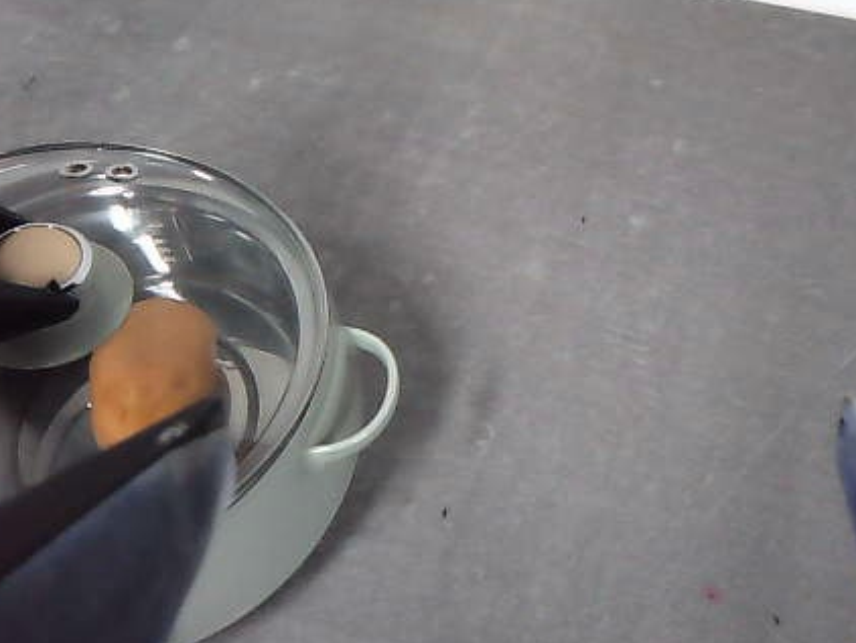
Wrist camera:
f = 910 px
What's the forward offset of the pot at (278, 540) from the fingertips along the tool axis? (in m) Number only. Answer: 0.253
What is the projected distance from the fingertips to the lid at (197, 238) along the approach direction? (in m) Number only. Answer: 0.369
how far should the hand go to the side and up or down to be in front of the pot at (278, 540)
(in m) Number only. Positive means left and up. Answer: 0.125, -0.227
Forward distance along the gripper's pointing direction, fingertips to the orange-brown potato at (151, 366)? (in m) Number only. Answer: 0.296
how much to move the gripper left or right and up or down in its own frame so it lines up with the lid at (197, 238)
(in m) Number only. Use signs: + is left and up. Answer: 0.190, -0.112
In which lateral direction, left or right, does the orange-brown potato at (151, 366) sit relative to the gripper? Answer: left
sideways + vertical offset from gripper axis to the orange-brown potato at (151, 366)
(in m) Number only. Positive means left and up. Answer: 0.194, -0.154
